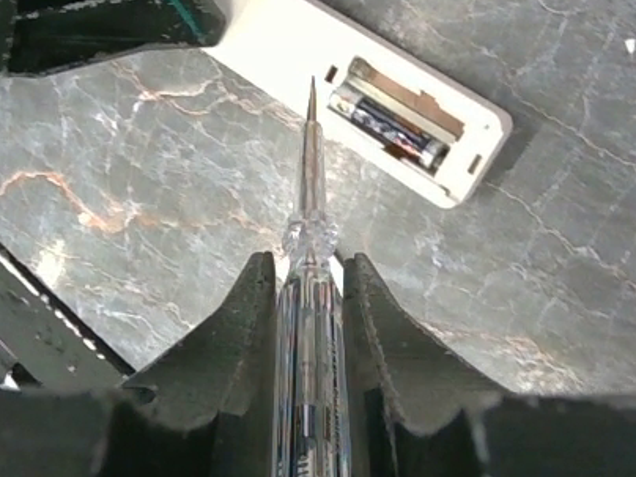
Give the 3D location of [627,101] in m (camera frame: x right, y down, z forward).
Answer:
(0.099, -0.044, 0.213)

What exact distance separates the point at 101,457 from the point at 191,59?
25.8 centimetres

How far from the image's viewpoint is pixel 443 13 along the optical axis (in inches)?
9.10

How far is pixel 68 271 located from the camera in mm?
320

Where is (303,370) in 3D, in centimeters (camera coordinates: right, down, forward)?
(-0.2, 2.1, 11.4)

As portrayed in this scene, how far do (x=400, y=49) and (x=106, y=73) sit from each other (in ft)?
0.439

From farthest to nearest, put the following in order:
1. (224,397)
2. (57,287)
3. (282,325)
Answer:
(57,287) > (282,325) > (224,397)

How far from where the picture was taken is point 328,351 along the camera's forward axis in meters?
0.118

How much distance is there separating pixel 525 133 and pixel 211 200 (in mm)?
128

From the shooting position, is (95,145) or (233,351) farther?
(95,145)

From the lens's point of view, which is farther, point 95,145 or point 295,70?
point 95,145

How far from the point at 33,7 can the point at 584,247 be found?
18.7 centimetres

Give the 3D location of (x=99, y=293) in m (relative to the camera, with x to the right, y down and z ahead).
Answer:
(-0.100, 0.025, 0.315)

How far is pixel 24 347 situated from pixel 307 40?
0.216 meters

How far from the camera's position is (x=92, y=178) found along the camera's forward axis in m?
0.306

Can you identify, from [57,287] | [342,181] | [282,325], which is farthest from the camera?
[57,287]

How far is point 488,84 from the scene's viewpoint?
22.9 centimetres

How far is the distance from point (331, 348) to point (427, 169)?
0.386 feet

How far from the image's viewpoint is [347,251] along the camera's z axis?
26.1 centimetres

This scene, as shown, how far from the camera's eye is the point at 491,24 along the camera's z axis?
0.225 meters

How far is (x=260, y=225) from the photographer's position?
27.4 cm

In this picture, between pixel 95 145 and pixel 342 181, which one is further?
pixel 95 145

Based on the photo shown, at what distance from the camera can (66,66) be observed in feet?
0.698
